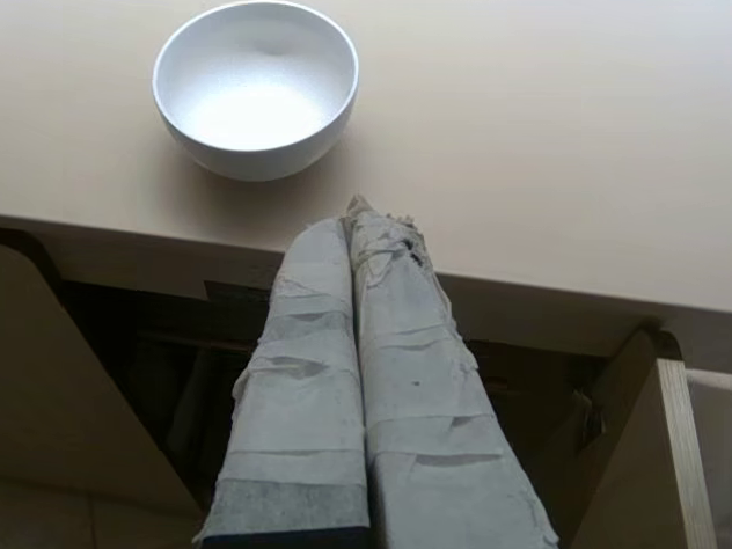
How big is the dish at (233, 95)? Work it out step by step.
Physical span ≈ 11.3 cm
Edge pixels: (158, 110), (359, 70)
Span in pixels = √((359 - 158)² + (110 - 70)²) = 205 px
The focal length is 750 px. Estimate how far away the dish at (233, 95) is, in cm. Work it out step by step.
Depth = focal length × physical span / span in pixels = 750 × 11.3 / 205 = 41.3 cm
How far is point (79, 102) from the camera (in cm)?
48.5
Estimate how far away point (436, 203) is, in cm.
43.8
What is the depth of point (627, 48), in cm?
49.2
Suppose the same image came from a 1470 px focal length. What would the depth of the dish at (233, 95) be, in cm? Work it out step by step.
Depth = focal length × physical span / span in pixels = 1470 × 11.3 / 205 = 81.0 cm
